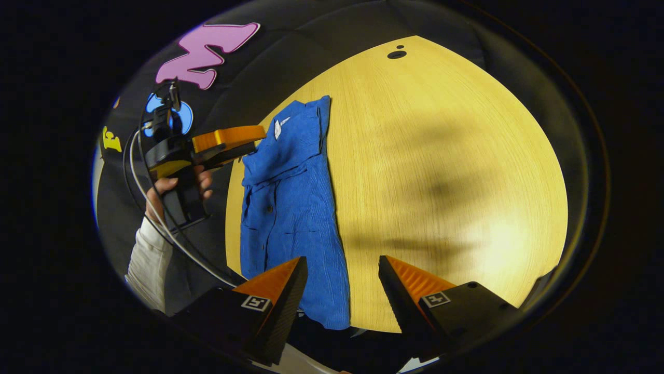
Query: Determine whether pixel (363, 77) is positioned at a distance of less than 700 millimeters from the camera.
Result: yep
Query: Determine whether pixel (419, 243) is positioned at a distance of less than 98 millimeters from the camera.
Result: nope
Query: Determine whether pixel (302, 104) is positioned at a distance of less than 1000 millimeters from the camera.
Result: yep
Query: Determine whether pixel (309, 261) is positioned at a distance of less than 650 millimeters from the camera.
Result: yep
Query: Determine whether pixel (473, 199) is positioned at a distance of less than 90 millimeters from the camera.
Result: nope
Query: Determine whether pixel (373, 217) is positioned at a distance of less than 120 millimeters from the camera.
Result: nope
Query: Need depth of pixel (356, 254) from the camera.
Result: 234 millimeters.
Query: Using depth, how far is pixel (302, 104) from pixel (419, 243)?
Result: I get 489 millimeters.
